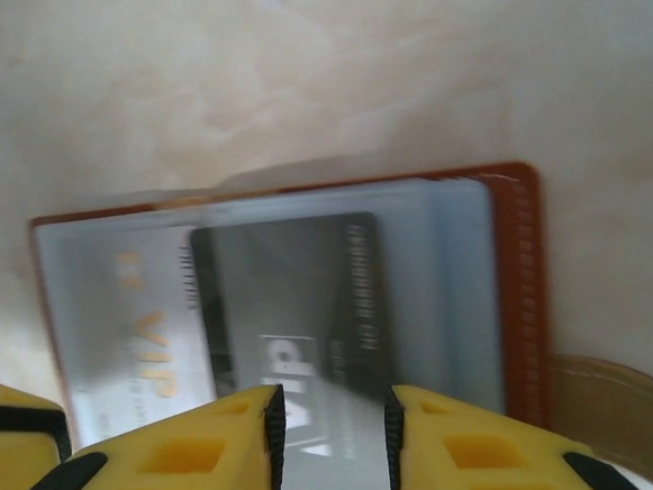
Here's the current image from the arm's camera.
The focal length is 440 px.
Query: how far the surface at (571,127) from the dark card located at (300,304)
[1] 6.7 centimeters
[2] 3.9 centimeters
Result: 1
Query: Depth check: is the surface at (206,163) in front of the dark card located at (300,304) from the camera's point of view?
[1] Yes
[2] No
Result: 2
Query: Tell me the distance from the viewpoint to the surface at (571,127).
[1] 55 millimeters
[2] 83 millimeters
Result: 2
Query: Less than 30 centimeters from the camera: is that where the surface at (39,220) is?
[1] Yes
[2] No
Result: 1
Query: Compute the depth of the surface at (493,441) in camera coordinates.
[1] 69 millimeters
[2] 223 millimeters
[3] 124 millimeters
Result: 1
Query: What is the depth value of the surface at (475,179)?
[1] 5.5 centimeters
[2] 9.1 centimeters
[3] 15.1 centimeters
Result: 2
